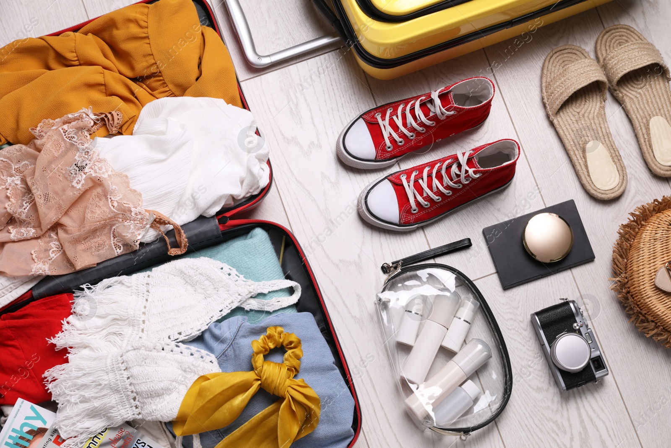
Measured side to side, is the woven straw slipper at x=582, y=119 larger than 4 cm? yes
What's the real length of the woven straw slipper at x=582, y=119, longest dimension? 24.4 cm
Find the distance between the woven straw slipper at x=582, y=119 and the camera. 84.7 cm
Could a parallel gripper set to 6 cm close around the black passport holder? no
